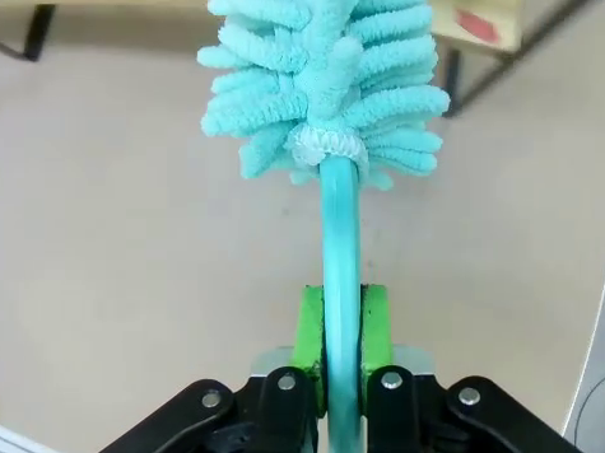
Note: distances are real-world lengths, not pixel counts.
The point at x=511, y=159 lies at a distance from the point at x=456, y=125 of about 56 millimeters.
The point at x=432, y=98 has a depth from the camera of 128 millimeters.
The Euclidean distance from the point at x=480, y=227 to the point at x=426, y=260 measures 54 millimeters.
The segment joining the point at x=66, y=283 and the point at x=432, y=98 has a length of 384 millimeters.
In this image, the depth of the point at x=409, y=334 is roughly 369 millimeters.
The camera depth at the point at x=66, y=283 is 393 millimeters.
